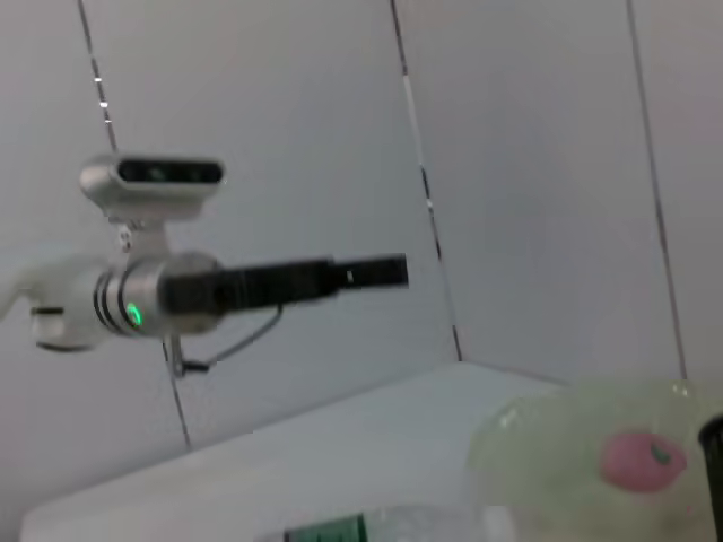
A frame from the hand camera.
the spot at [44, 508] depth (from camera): 77.7 cm
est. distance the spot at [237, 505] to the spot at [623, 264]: 44.5 cm
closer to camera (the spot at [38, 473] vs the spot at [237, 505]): the spot at [237, 505]
